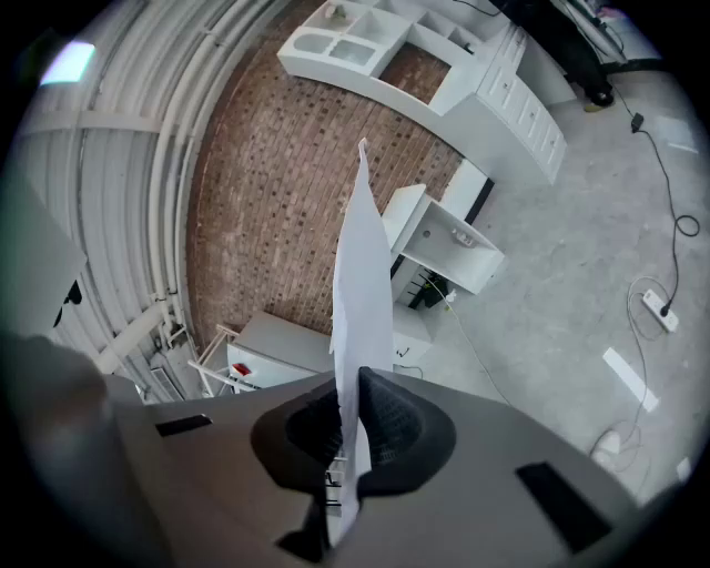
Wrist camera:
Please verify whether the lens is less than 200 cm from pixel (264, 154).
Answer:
Yes.
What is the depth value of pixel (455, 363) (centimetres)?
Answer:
That's 107 cm.
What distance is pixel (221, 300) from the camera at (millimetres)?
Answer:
It's 1822 mm away.
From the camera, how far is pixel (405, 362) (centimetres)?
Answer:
144 cm from the camera.
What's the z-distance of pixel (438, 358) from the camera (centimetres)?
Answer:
I'd estimate 123 cm.
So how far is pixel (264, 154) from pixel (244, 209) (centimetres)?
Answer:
They're about 53 cm apart.
